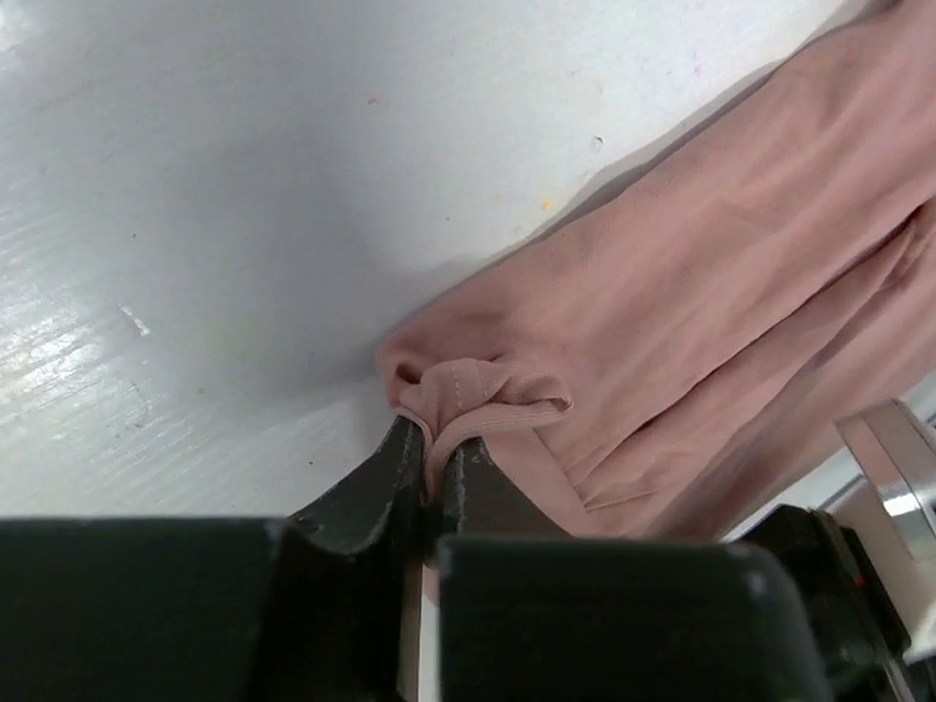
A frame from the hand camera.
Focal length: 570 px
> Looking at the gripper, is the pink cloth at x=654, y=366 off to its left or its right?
Right.
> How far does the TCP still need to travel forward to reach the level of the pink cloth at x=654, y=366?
4.1 centimeters.
